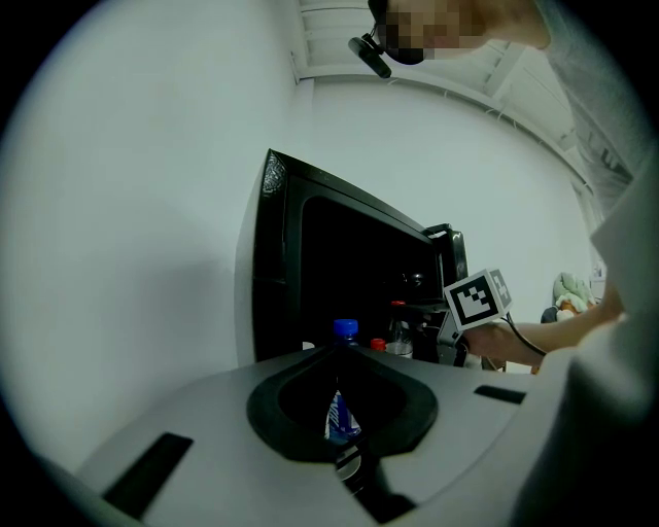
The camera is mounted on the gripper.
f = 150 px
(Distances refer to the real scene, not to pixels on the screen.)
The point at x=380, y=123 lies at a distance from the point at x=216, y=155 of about 109 cm.
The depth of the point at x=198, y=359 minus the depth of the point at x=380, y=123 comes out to -57 cm.
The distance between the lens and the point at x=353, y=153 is 81 cm.
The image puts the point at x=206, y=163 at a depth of 29 cm.
